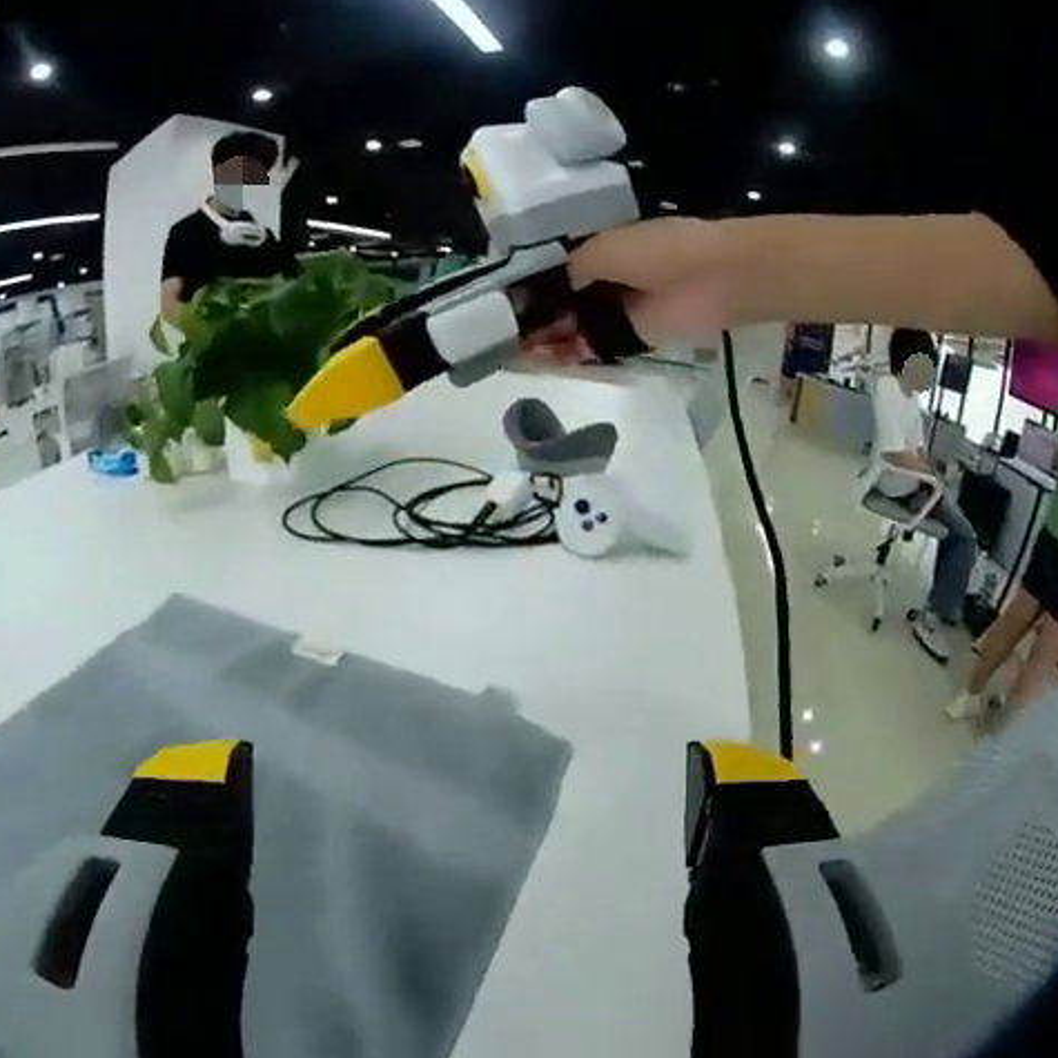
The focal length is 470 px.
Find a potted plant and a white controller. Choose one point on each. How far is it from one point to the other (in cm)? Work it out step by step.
Potted plant: at (257, 341), depth ~ 43.4 cm
White controller: at (600, 520), depth ~ 44.2 cm
Offset across the image ~ 40.3 cm
Depth offset = 44.2 - 43.4 = 0.8 cm
Total distance = sqrt(offset across the image**2 + depth offset**2) = sqrt(40.3**2 + 0.8**2) = 40.3 cm
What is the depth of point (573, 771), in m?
0.229
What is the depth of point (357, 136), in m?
2.902
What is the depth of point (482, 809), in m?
0.206
